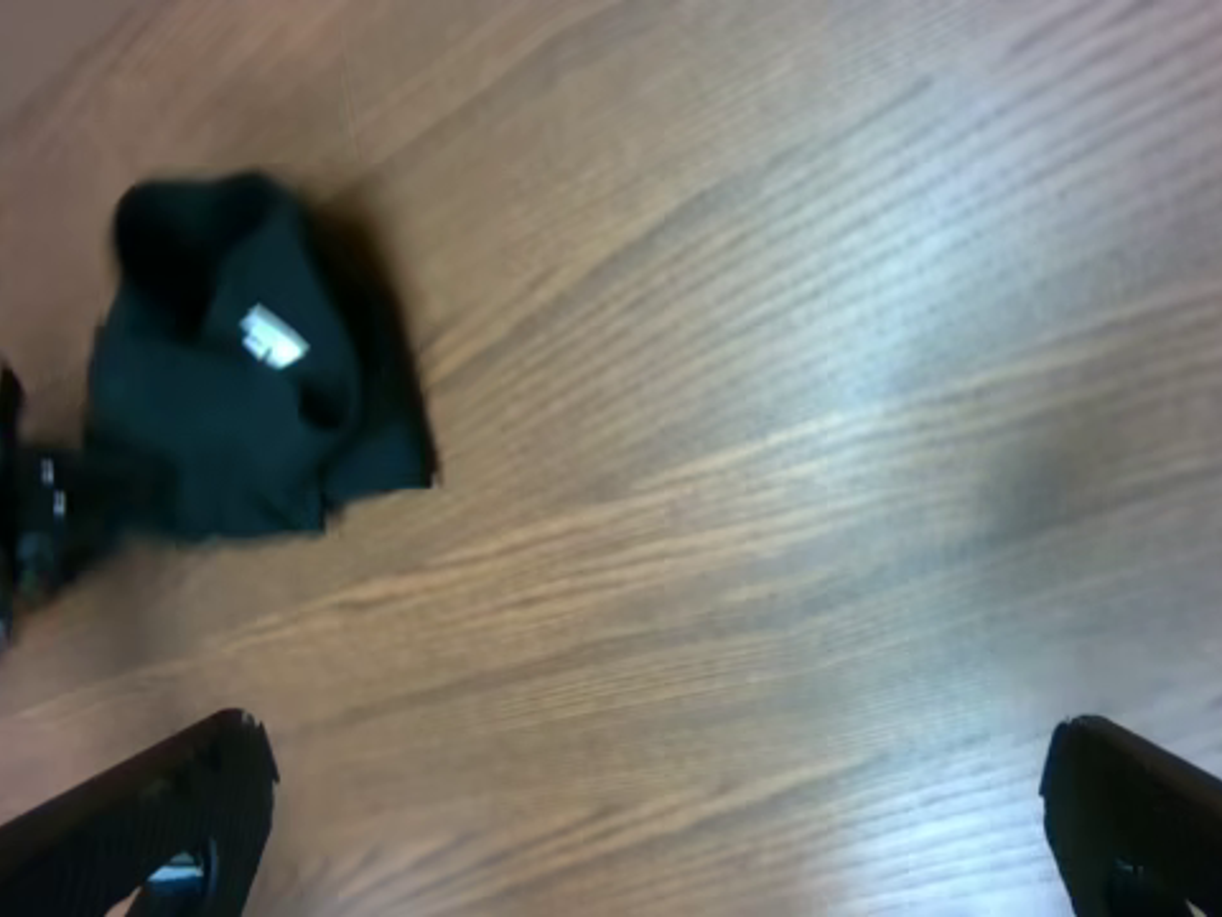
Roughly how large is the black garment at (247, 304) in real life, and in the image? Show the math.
True size ≈ 20.0 cm
Opposite edges: (237, 177), (267, 530)
Size in the image = √((267 − 237)² + (530 − 177)²) = 354 px
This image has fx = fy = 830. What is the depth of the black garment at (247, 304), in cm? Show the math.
Depth = focal length × true size ÷ size in the image = 830 × 20.0 ÷ 354 = 46.9 cm
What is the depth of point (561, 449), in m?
0.438
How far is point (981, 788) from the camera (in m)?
0.385
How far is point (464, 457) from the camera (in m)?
0.461
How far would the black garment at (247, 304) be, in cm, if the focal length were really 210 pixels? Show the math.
Depth = focal length × true size ÷ size in the image = 210 × 20.0 ÷ 354 = 11.9 cm
